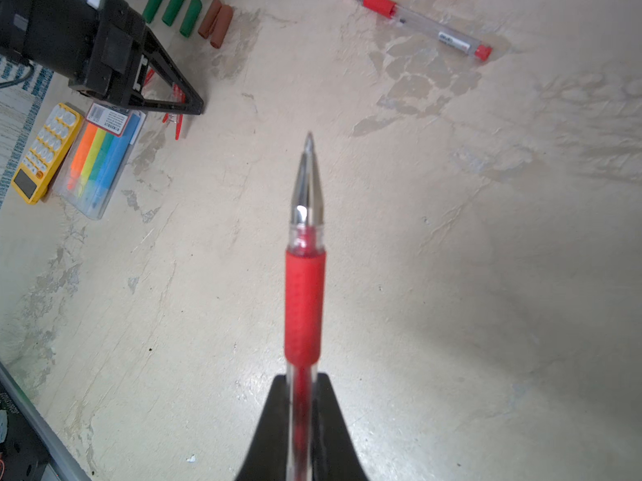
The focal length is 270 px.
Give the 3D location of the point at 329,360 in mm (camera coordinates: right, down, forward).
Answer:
(5, 82, 203)

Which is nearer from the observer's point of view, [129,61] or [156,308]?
[129,61]

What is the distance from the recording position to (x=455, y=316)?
183mm

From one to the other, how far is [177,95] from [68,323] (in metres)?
0.28

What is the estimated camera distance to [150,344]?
260 mm

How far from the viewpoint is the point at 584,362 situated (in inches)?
6.31

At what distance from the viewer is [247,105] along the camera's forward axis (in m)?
0.27

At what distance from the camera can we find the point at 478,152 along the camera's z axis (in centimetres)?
19.6

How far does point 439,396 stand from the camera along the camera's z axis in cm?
17.8

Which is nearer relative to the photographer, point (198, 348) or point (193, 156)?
point (198, 348)

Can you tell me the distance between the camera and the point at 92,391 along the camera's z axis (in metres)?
0.28

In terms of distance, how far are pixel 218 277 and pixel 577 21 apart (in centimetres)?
31.2

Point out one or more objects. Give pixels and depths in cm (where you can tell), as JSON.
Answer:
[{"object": "clear pen", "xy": [305, 301]}, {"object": "yellow calculator", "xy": [45, 150], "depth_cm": 37.2}]

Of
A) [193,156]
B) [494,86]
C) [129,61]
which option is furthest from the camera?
[193,156]

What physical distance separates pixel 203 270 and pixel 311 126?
0.16 m

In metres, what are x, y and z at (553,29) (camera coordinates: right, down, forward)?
(0.153, -0.131, 0.195)

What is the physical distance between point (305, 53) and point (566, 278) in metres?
0.26

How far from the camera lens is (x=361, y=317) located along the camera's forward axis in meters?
0.20
